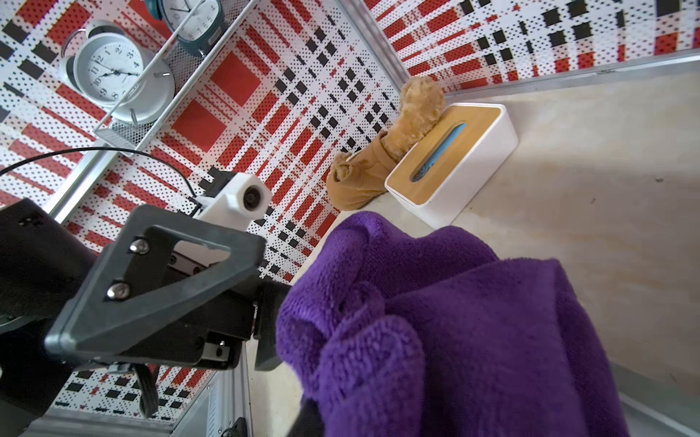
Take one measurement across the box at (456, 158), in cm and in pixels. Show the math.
True size ≈ 12.5 cm
Edges: (427, 133), (485, 183)
Size in the image = √((485 - 427)² + (183 - 133)²) = 77 px
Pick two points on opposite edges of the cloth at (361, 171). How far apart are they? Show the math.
True size ≈ 8.9 cm
Edges: (353, 156), (374, 196)
Size in the image = √((374 - 353)² + (196 - 156)²) = 45 px
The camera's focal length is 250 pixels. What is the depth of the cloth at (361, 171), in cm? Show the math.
Distance from the camera = focal length · true size / size in the image = 250 · 8.9 / 45 = 49.4 cm
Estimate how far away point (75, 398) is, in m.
0.547
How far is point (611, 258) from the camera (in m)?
0.229
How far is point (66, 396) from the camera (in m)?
0.538
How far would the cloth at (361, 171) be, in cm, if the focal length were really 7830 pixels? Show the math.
Distance from the camera = focal length · true size / size in the image = 7830 · 8.9 / 45 = 1548.6 cm
